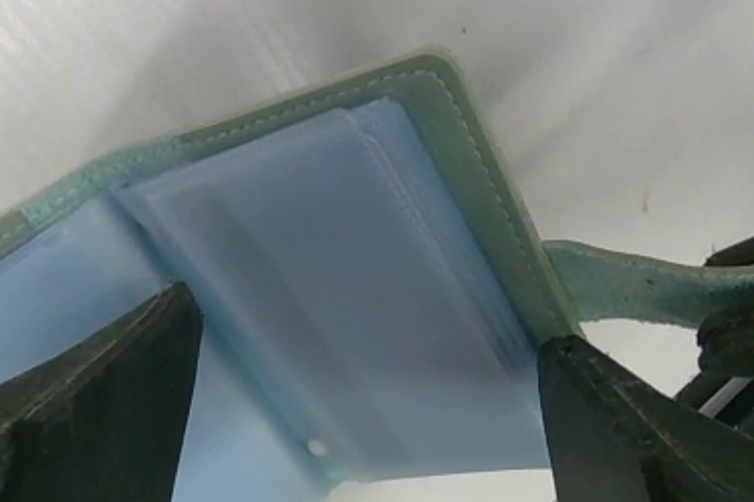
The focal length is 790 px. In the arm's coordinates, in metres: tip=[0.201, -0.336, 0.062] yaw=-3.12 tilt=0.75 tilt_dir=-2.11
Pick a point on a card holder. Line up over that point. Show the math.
Card holder: at (333, 265)
Where the gripper would land: (349, 340)
Error right in the image ≈ -0.005 m
Error up in the image ≈ 0.017 m
Image right, in the arm's axes = (cos(yaw), sin(yaw)) = (cos(-3.12), sin(-3.12)) = (-1.000, -0.022)
Image up, in the arm's axes = (-sin(yaw), cos(yaw)) = (0.022, -1.000)
Move = error right × image right + error up × image up = -0.005 × (-1.000, -0.022) + 0.017 × (0.022, -1.000) = (0.005, -0.017) m
New position = tip + move = (0.201, -0.336) + (0.005, -0.017) = (0.206, -0.353) m
Length of the move = √(0.005² + (-0.017)²) = 0.018 m
Lined up before the move (within 0.02 m)? 0.018 < 0.02, so yes
